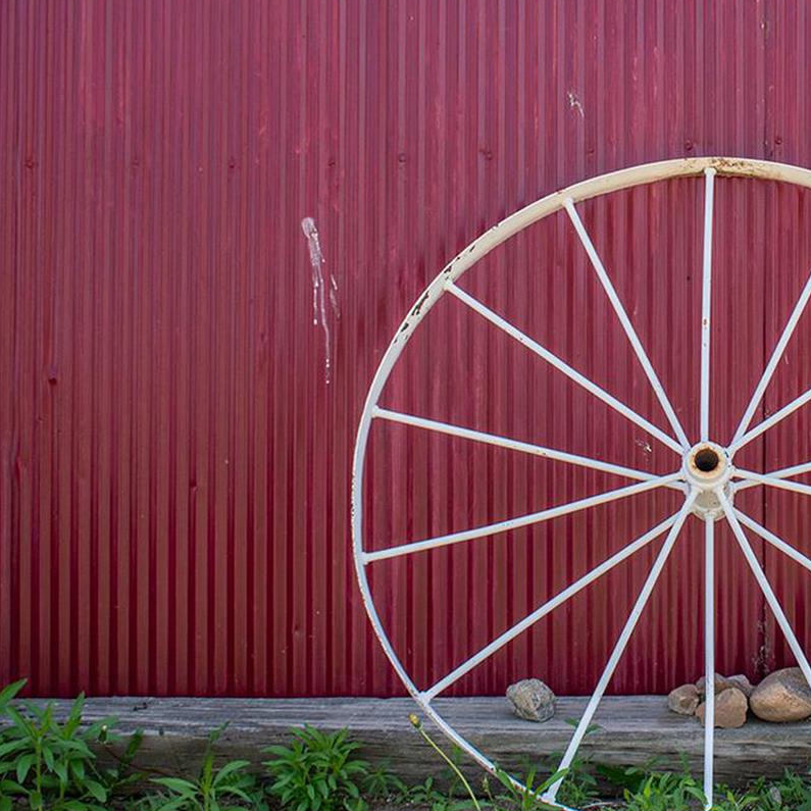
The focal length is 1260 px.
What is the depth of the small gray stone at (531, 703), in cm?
429.7
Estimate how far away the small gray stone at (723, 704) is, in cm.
414.1
